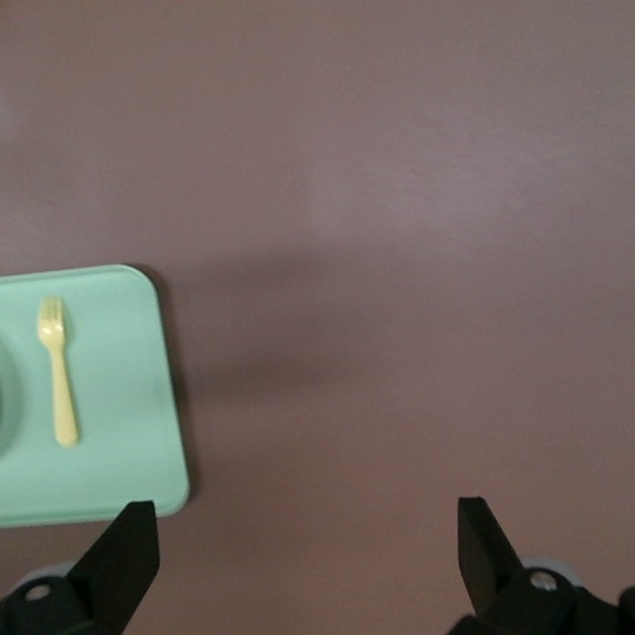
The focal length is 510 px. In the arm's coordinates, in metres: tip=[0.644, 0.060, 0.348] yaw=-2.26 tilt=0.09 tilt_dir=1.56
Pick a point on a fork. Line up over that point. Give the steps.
Fork: pixel (52, 323)
Going straight down, the gripper lands at: (351, 320)
Error right in the picture ≈ -0.301 m
Error up in the picture ≈ -0.002 m
Picture right, in the arm's axes = (cos(yaw), sin(yaw)) = (cos(-2.26), sin(-2.26)) = (-0.636, -0.772)
Picture up, in the arm's axes = (-sin(yaw), cos(yaw)) = (0.772, -0.636)
Move = error right × picture right + error up × picture up = -0.301 × (-0.636, -0.772) + (-0.002) × (0.772, -0.636) = (0.190, 0.234) m
Target = tip + move = (0.644, 0.060) + (0.190, 0.234) = (0.834, 0.294) m
Length of the move = √(0.190² + 0.234²) = 0.301 m
Lined up before the move (within 0.02 m)? 0.301 ≥ 0.02, so no
